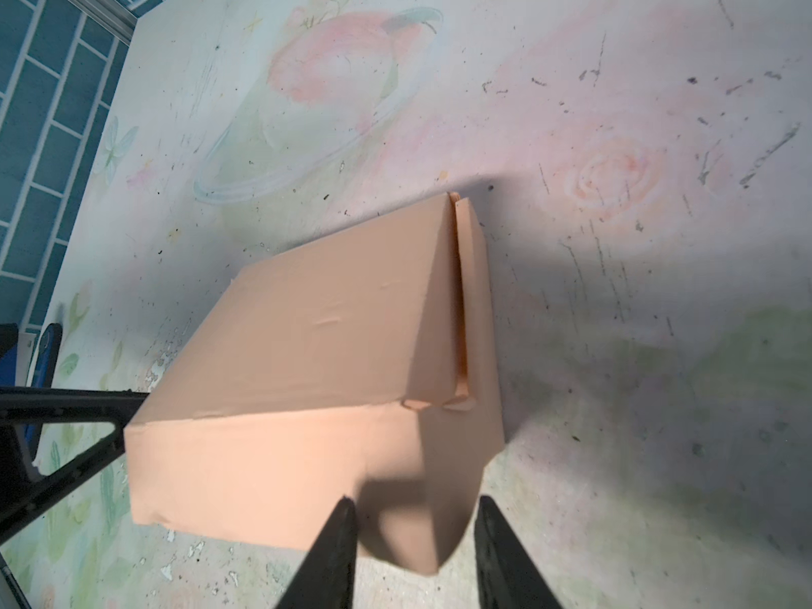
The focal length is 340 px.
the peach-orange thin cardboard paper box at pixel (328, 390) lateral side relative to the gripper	left
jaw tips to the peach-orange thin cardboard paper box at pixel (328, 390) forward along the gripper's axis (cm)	2.2
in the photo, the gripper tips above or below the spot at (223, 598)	above
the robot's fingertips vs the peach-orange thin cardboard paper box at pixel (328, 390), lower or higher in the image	lower
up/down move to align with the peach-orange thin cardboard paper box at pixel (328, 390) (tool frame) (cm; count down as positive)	-2.3
